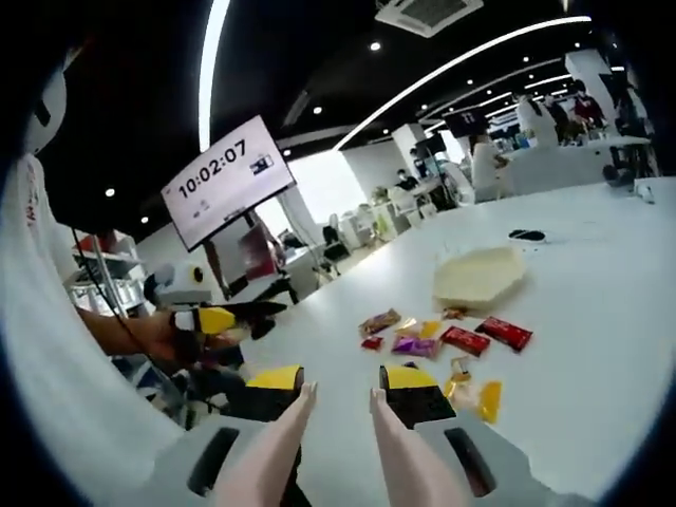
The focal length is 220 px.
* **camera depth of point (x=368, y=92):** 312.1 cm
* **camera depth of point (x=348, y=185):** 534.1 cm
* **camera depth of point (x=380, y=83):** 294.7 cm
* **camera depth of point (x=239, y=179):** 83.2 cm
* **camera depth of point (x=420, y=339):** 36.7 cm
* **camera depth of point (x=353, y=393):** 34.2 cm
